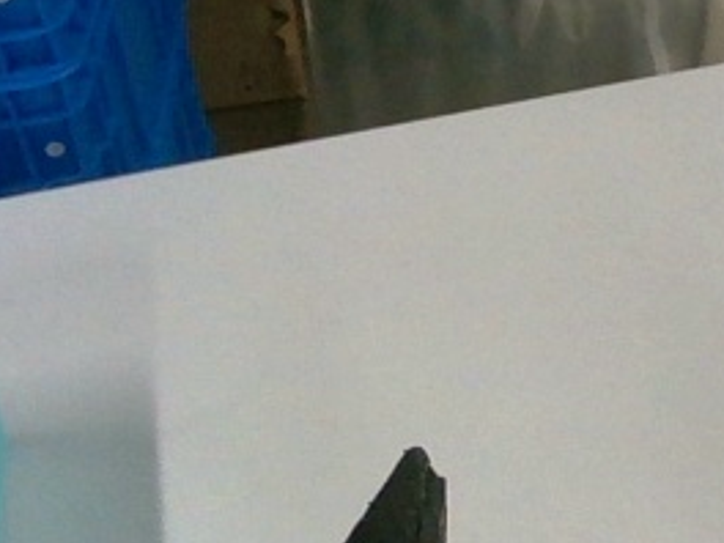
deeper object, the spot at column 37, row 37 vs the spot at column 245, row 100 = spot at column 245, row 100
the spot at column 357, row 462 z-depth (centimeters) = 48
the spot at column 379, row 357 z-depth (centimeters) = 53
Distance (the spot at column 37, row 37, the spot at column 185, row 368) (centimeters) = 23
